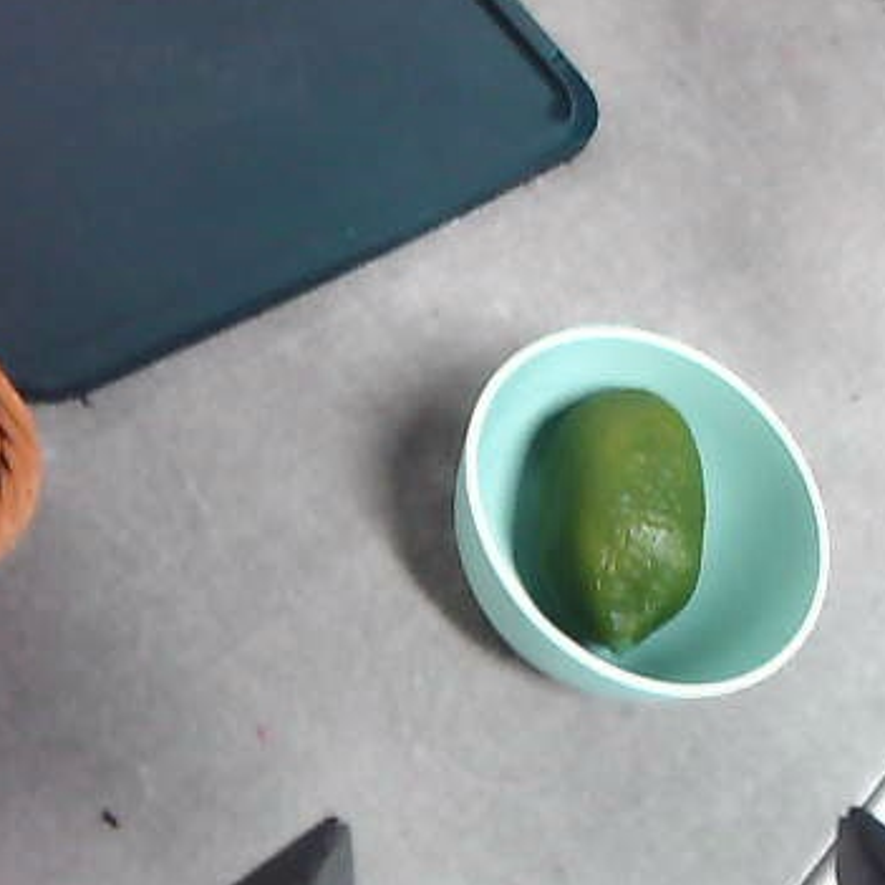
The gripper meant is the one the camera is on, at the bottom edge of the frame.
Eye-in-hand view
Break down the path from the hand to the dark tray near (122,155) into its three gripper-frame parts. Report lengths in centimetres. 15.4 cm left, 6.7 cm up, 28.8 cm forward
